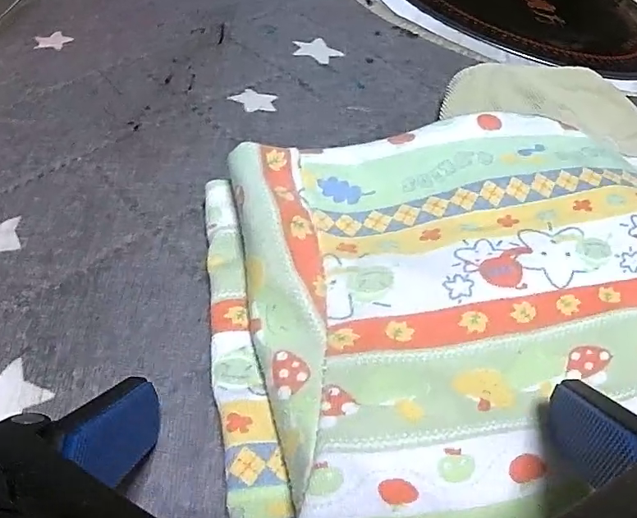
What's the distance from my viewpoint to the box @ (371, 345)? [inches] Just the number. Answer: can't see any box
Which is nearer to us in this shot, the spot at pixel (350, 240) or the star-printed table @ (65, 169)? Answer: spot at pixel (350, 240)
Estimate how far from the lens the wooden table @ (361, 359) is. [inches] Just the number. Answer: not found
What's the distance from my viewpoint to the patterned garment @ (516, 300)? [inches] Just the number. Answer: 6.8
